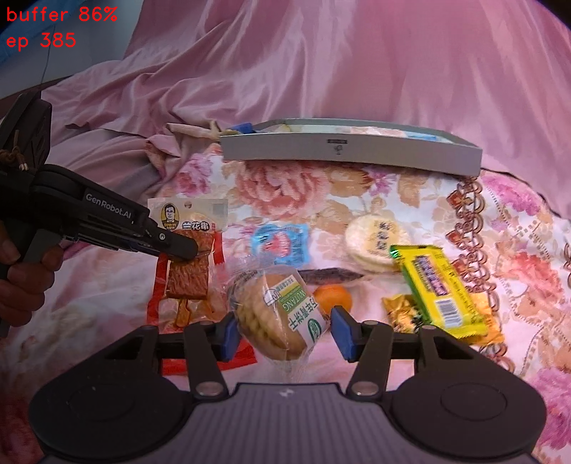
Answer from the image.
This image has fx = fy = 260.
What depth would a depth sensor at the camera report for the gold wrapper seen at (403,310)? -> 192 millimeters
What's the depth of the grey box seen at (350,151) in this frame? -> 286 millimeters
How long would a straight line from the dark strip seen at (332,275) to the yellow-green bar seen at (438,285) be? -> 89 millimeters
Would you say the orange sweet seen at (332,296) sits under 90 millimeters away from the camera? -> No
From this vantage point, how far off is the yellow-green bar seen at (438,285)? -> 186 millimeters
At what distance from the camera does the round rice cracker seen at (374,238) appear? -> 254 millimeters
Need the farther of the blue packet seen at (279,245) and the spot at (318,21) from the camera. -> The spot at (318,21)
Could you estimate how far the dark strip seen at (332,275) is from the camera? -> 214 millimeters
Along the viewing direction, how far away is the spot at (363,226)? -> 269 millimeters
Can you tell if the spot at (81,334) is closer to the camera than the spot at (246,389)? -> No
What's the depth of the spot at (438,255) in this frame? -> 217 millimeters
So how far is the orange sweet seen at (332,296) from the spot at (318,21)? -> 568 millimeters
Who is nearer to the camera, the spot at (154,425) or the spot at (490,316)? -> The spot at (154,425)
